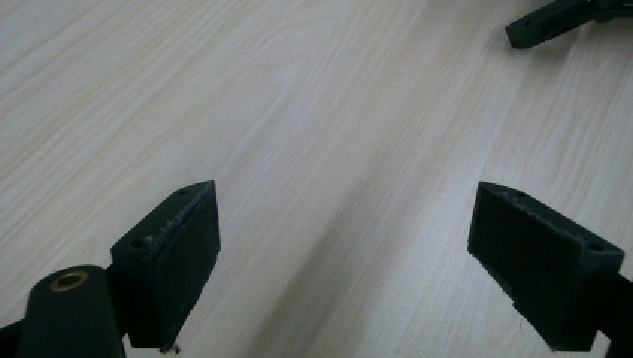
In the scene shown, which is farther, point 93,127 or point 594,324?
point 93,127

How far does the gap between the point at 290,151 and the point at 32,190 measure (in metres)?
0.13

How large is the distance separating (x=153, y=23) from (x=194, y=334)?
187mm

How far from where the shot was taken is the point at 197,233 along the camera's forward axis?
81mm

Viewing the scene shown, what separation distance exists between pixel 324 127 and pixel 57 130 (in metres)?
0.15

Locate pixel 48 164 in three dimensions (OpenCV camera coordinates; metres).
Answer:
(-0.140, -0.007, 0.169)

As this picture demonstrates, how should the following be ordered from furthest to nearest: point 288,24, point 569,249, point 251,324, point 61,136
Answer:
point 288,24 → point 61,136 → point 251,324 → point 569,249

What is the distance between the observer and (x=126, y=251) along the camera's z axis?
62mm

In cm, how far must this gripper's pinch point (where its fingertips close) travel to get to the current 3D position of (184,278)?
5.8

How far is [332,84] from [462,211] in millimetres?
105

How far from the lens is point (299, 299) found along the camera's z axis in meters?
0.15

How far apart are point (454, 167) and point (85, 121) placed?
20.9 centimetres

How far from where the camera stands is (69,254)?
0.506 feet

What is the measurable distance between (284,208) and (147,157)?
7.9cm

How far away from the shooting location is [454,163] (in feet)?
0.61

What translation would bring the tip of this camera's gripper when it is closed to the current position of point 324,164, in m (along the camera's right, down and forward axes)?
(-0.005, -0.014, 0.067)

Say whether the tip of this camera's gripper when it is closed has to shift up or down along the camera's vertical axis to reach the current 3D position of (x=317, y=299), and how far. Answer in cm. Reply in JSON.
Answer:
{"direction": "down", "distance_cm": 5.1}

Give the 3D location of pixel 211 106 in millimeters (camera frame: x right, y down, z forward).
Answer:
(-60, -42, 187)

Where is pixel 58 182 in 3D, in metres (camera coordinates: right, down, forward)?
(-0.133, 0.002, 0.166)

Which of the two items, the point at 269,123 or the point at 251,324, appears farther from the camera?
the point at 269,123

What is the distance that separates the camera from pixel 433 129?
192mm

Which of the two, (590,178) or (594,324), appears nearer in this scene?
(594,324)

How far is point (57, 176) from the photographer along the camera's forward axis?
167 mm

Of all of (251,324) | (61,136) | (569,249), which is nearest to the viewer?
(569,249)

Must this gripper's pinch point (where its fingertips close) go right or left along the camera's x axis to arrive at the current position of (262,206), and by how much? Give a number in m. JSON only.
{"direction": "left", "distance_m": 0.038}

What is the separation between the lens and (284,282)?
157mm

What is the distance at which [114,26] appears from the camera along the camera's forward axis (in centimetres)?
20.2
